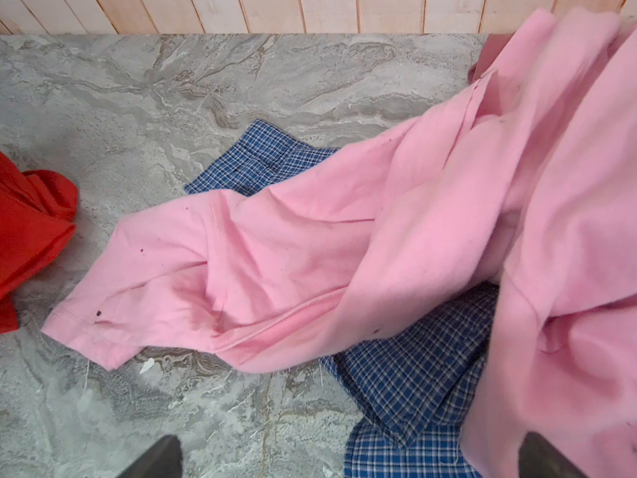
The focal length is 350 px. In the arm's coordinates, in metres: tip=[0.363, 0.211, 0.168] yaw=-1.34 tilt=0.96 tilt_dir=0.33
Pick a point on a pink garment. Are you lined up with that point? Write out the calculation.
Pink garment: at (600, 178)
Where the gripper would land, going straight down: (376, 451)
Offset right in the image ≈ 0.090 m
Offset up in the image ≈ 0.080 m
Image right, in the arm's axes = (cos(yaw), sin(yaw)) = (cos(-1.34), sin(-1.34)) = (0.229, -0.973)
Image up, in the arm's axes = (-sin(yaw), cos(yaw)) = (0.973, 0.229)
Move = offset right × image right + offset up × image up = 0.090 × (0.229, -0.973) + 0.080 × (0.973, 0.229) = (0.098, -0.069) m
Goal = tip + move = (0.363, 0.211) + (0.098, -0.069) = (0.461, 0.142) m
Length of the move = √(0.098² + (-0.069)²) = 0.120 m
Lined up (within 0.02 m)? 0.120 ≥ 0.02, so no
